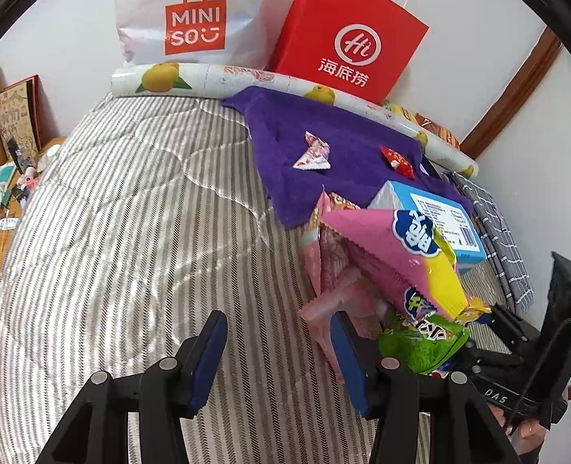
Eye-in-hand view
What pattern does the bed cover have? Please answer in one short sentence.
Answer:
The bed cover has grey and white stripes.
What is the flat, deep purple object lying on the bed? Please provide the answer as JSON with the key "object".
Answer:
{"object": "cloth"}
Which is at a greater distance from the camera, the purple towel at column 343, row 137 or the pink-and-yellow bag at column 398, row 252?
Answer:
the purple towel
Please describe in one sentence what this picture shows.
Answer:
A black gripper is positioned over a bed with a striped cover, on which lie a purple cloth and a pile of colourful packets, with bags in the background.
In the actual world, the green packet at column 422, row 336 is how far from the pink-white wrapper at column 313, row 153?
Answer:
about 20.6 centimetres
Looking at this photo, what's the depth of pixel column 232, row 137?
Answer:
about 28.2 centimetres
